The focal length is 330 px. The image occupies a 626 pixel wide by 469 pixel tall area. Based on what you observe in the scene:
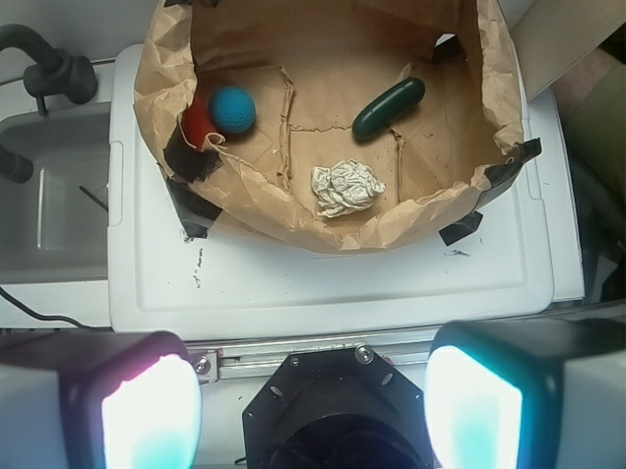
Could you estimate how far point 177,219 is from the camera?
29.3cm

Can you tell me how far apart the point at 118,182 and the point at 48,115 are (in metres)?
0.147

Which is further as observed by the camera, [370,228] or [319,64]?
[319,64]

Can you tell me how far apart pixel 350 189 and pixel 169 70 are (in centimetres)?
15.4

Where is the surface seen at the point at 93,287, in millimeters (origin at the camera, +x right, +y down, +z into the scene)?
(-221, 53, 307)

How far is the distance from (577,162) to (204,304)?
1.295 feet

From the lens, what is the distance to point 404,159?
0.301 meters

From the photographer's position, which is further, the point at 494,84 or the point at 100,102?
the point at 100,102

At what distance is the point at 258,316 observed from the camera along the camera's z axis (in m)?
0.283

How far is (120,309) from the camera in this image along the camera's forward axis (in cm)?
28.3

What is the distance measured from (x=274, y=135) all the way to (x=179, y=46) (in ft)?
0.380

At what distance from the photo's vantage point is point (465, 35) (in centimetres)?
23.5

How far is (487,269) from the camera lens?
0.978ft

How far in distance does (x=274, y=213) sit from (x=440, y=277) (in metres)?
0.187

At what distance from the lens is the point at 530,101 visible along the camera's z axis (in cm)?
31.7

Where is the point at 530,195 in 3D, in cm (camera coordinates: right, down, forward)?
(20.9, -3.8, 31.0)

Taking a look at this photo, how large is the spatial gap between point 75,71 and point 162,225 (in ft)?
0.602

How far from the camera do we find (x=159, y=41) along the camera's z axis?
0.198 m

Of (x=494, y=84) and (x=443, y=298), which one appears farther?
(x=443, y=298)

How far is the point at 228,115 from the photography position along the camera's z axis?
281mm

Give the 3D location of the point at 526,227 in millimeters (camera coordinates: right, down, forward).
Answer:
(202, -7, 305)
